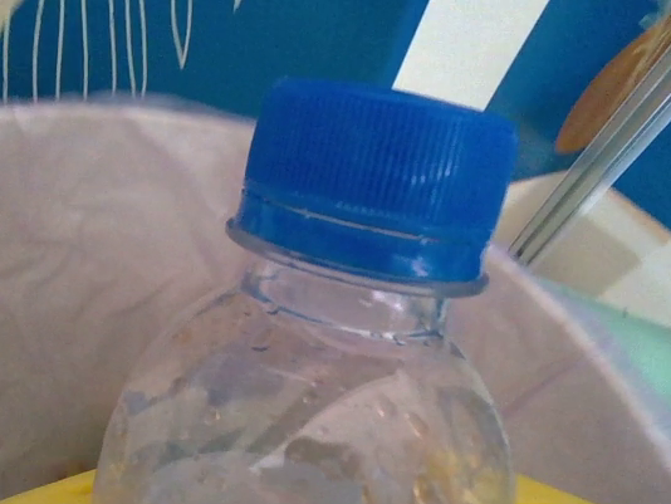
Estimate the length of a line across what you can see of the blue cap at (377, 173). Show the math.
Real size ≈ 2.4 cm
Opposite edges: (354, 273), (396, 91)
Size in pixels = √((396 − 354)² + (273 − 91)²) = 187 px
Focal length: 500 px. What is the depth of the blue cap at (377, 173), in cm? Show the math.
Depth = focal length × real size / size in pixels = 500 × 2.4 / 187 = 6.4 cm
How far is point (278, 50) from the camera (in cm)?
27.6
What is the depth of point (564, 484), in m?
0.15
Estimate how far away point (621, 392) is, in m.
0.14
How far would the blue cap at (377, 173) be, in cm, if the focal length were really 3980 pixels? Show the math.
Depth = focal length × real size / size in pixels = 3980 × 2.4 / 187 = 51.1 cm
